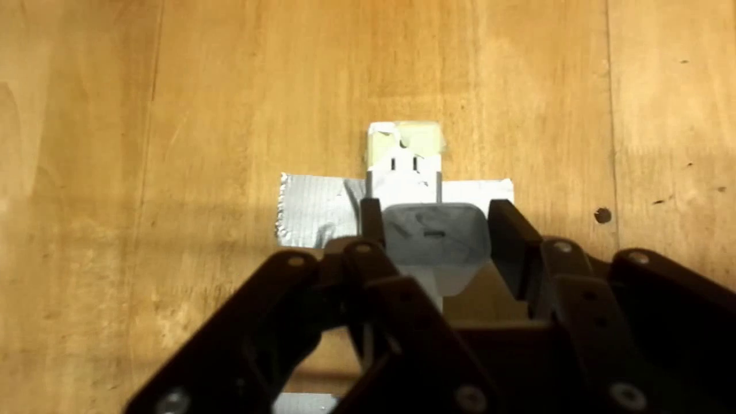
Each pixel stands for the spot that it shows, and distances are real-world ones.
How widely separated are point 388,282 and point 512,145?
0.655 feet

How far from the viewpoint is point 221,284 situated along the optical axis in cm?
27.3

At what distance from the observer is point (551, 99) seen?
0.274 metres

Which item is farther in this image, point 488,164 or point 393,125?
point 488,164

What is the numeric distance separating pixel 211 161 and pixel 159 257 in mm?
72

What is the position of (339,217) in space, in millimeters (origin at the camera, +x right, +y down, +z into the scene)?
(-20, 5, 273)

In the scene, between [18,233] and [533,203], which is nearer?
[533,203]

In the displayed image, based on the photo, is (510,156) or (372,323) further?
(510,156)

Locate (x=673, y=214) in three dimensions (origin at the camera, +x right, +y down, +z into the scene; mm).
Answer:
(184, 4, 257)

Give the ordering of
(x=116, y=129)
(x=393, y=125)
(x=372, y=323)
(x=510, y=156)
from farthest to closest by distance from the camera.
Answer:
(x=116, y=129) → (x=510, y=156) → (x=393, y=125) → (x=372, y=323)

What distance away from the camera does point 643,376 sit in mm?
75

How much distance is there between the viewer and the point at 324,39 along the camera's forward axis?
293 mm

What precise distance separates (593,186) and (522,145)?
0.050 meters

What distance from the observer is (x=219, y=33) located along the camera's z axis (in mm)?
299

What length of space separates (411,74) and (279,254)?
204 millimetres

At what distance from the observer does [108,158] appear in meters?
0.292

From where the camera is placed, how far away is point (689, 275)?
4.56 inches

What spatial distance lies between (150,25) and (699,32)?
0.372 metres

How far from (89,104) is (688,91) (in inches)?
15.81

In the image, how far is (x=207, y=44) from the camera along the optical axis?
0.299 m

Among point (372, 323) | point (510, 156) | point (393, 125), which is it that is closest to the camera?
point (372, 323)

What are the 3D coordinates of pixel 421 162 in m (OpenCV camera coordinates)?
(0.030, -0.027, 0.246)

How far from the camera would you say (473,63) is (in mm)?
282
